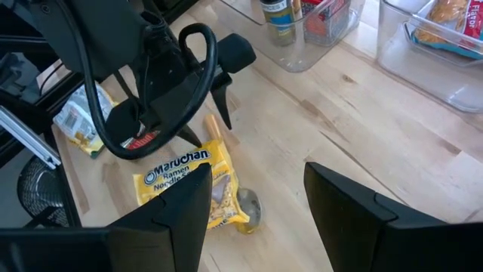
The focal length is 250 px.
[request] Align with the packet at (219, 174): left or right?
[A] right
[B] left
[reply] [B] left
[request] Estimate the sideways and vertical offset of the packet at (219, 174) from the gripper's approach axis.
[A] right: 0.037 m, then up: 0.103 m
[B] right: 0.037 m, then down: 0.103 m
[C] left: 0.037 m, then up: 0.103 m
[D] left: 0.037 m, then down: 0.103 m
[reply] [D] left: 0.037 m, then down: 0.103 m
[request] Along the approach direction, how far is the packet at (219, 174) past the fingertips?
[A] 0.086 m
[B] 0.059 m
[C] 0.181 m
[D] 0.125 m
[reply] [C] 0.181 m
